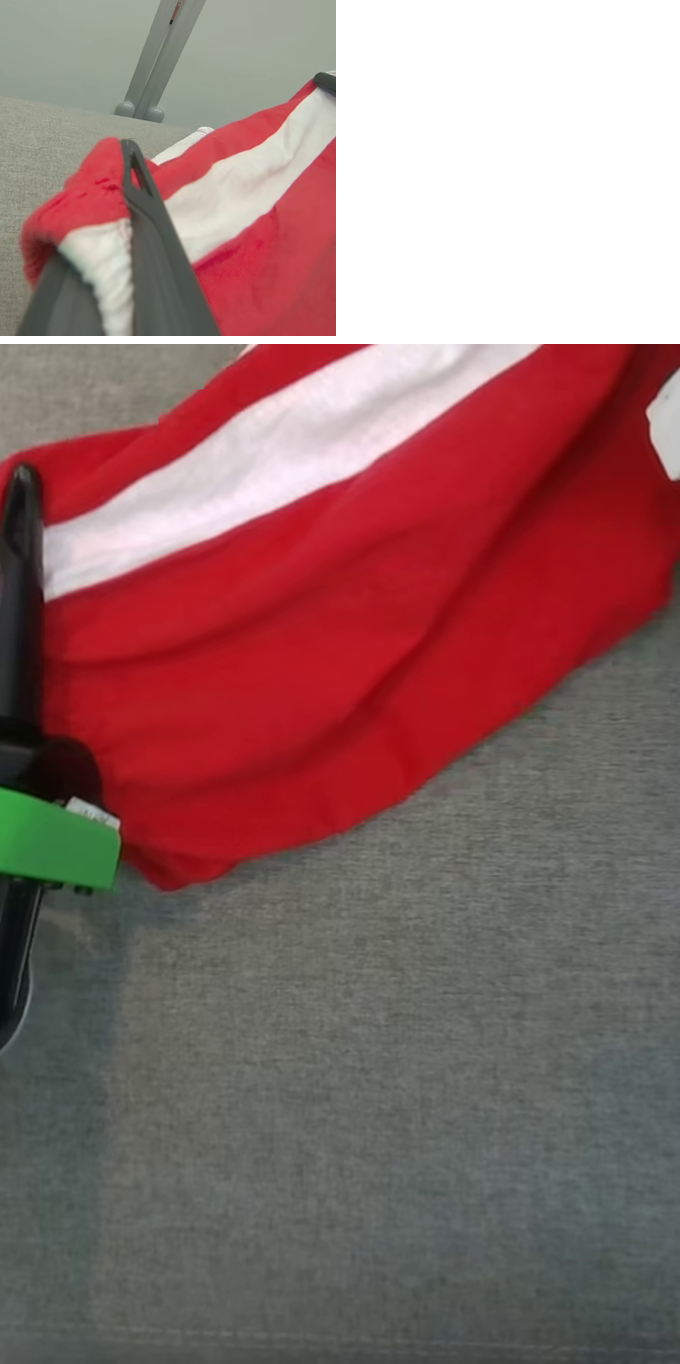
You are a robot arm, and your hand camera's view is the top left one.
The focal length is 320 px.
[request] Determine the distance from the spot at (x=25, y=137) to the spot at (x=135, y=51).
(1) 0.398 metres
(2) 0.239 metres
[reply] (1)
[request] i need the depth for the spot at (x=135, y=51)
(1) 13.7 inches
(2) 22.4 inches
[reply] (2)
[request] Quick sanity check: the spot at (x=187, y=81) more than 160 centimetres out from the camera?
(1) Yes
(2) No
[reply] (2)
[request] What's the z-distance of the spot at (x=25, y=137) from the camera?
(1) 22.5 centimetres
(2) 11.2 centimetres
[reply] (1)
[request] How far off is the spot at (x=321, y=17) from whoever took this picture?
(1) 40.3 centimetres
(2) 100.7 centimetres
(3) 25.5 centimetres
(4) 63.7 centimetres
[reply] (4)
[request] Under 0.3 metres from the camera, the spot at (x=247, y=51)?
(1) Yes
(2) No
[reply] (2)
